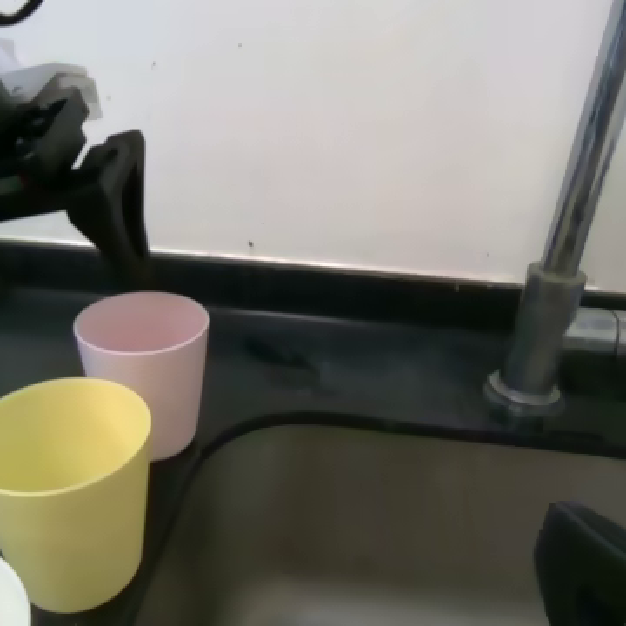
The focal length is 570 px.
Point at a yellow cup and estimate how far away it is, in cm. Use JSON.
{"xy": [53, 446], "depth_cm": 27.2}
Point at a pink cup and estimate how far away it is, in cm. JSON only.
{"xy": [143, 329], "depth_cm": 35.7}
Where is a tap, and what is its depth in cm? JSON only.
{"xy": [560, 327], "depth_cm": 37.5}
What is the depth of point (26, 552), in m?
0.230
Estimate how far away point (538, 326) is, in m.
0.377
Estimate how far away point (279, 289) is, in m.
0.506
